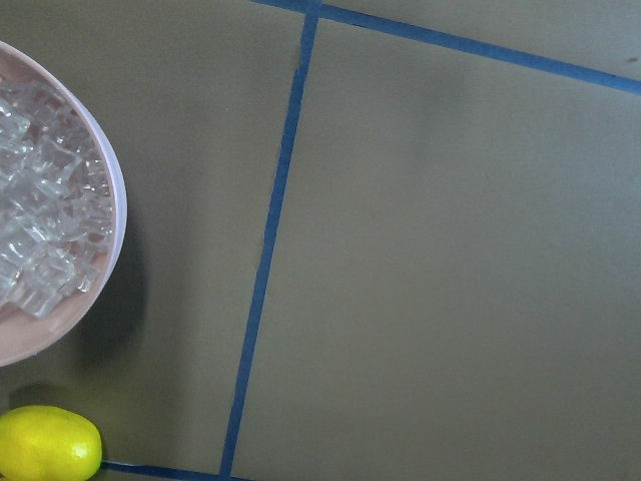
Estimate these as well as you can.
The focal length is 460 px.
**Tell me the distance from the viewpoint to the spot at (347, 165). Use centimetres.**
37.0

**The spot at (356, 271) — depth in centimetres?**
38.5

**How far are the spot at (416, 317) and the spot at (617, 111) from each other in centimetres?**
23.4

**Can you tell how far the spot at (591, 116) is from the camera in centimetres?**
37.5

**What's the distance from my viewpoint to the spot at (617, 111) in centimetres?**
37.5

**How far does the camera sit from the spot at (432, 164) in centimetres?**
37.4

